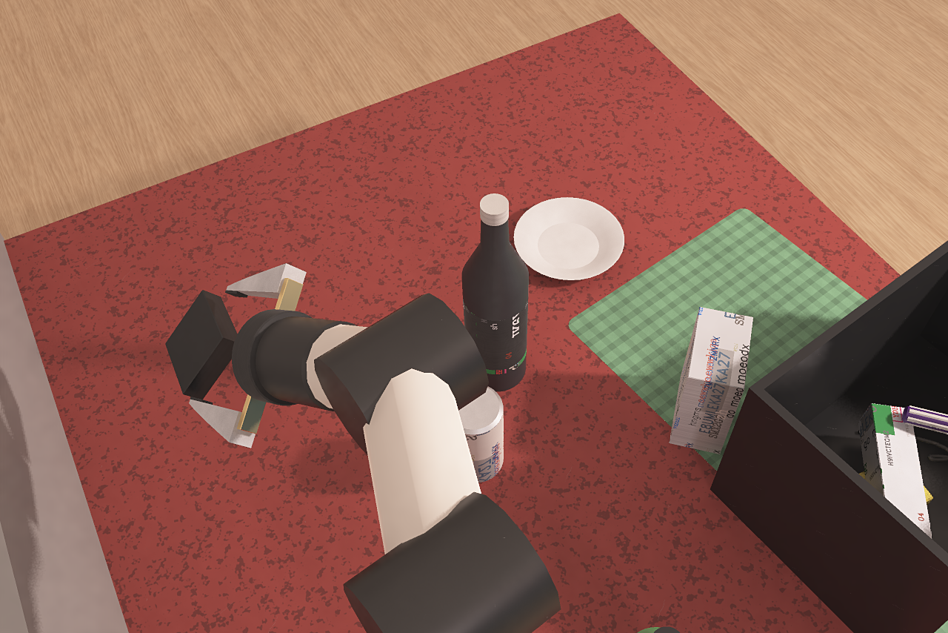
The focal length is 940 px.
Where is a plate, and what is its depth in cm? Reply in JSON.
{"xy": [569, 239], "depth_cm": 133.3}
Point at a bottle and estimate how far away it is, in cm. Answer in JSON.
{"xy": [497, 297], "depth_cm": 103.7}
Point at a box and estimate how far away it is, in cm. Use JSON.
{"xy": [712, 379], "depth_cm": 101.7}
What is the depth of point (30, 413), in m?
1.019
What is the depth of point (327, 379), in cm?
64.2
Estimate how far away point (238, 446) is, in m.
1.150
